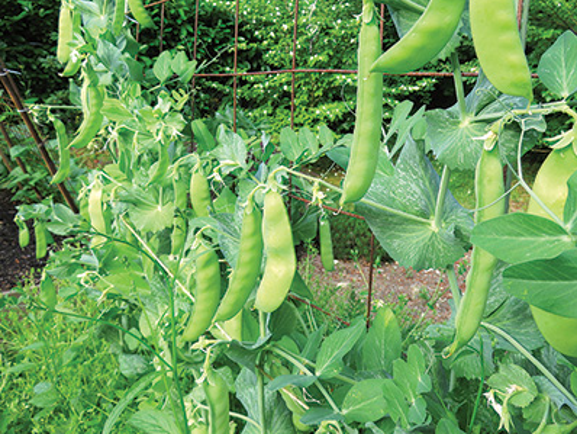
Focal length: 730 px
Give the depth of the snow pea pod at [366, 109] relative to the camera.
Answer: It's 12.5 inches away.
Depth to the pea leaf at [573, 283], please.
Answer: Close to 10.3 inches.
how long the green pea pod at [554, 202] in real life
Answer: I'd say 3.3 inches.
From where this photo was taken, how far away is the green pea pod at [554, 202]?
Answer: 11.6 inches.
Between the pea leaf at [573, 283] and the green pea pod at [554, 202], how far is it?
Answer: They're about 1.7 inches apart.
